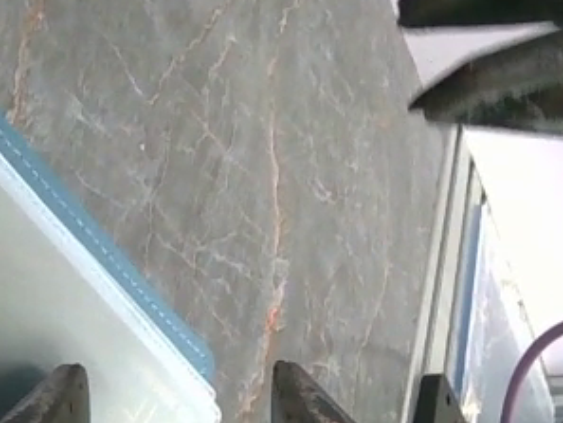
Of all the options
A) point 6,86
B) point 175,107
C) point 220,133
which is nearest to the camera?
point 6,86

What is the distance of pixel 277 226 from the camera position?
0.956 ft

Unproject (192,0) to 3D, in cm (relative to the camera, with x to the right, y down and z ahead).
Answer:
(-2.9, -6.6, 26.3)

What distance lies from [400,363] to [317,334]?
0.092 metres

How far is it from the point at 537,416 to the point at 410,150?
278mm

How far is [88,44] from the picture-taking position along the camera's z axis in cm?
20.9

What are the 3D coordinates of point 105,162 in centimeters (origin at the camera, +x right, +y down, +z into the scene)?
(-4.5, -1.2, 20.7)

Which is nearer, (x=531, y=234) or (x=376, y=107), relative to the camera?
(x=376, y=107)

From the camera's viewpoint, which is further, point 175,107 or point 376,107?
point 376,107

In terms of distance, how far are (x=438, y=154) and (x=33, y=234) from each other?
390 millimetres

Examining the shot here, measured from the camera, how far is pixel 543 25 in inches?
5.40

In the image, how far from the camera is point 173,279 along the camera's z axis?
0.743ft

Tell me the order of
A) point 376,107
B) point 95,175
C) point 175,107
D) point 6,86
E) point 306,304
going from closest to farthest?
point 6,86
point 95,175
point 175,107
point 306,304
point 376,107

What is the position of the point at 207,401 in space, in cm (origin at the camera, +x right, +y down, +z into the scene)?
(-1.7, 4.3, 18.1)

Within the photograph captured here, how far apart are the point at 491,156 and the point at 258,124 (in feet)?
1.070

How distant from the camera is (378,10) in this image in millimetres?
441

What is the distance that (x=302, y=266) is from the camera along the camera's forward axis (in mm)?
304

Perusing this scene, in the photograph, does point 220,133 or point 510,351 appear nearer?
point 220,133

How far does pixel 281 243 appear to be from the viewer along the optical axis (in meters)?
0.291

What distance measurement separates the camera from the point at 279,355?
0.277 meters

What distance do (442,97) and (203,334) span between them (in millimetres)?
133

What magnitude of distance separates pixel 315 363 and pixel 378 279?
8.4 centimetres

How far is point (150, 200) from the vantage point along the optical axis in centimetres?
22.3
